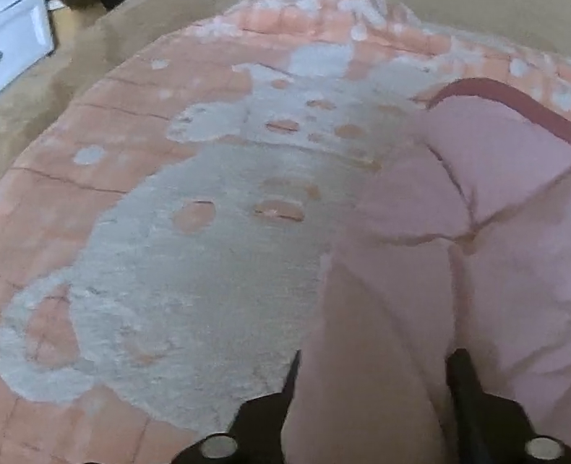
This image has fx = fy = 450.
From the lens, the surface at x=490, y=90 is about 18.5 cm away.
From the lens, the surface at x=147, y=164 is about 29.0 cm away.
From the lens, the surface at x=481, y=332 is about 12.4 cm away.
From the lens, the surface at x=100, y=184 is about 28.0 cm away.
From the lens, the surface at x=545, y=421 is about 10.3 cm away.
From the lens, the surface at x=278, y=121 is about 31.6 cm away.
The scene depth at the surface at x=193, y=52 is 39.1 cm.
The surface at x=193, y=52 and the surface at x=490, y=90 are 29.4 cm apart.
